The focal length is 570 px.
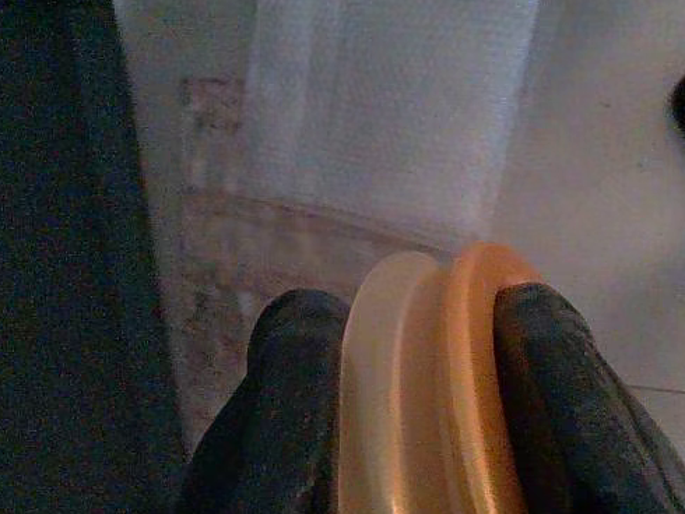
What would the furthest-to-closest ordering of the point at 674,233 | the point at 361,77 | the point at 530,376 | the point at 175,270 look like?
the point at 175,270, the point at 361,77, the point at 674,233, the point at 530,376

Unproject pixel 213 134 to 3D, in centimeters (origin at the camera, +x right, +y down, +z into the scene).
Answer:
(-15.5, -14.7, 70.5)

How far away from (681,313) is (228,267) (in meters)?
0.524

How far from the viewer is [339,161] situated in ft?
2.100

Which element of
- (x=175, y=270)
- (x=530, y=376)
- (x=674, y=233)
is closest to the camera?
(x=530, y=376)

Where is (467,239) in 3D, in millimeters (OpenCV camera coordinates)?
(133, -18, 601)

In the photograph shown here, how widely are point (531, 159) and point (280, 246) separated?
0.312 meters

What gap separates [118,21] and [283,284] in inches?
14.91

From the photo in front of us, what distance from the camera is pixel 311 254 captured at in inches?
27.14

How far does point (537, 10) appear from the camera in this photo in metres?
0.526

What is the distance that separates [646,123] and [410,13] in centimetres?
25.0

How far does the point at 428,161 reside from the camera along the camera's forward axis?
0.598 m

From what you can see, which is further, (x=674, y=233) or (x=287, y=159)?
(x=287, y=159)

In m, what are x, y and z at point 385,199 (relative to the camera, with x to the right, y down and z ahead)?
(0.048, -0.063, 0.628)

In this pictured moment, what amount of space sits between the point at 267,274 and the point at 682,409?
0.490 metres

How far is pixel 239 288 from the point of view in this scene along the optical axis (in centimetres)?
74.8

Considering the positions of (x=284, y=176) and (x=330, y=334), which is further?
(x=284, y=176)

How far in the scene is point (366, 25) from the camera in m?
0.591

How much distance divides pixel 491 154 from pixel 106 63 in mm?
470

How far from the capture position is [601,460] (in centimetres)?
5.4

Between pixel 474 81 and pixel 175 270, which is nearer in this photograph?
pixel 474 81

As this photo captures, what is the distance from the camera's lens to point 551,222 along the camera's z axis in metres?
0.565

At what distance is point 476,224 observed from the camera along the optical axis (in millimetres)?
594
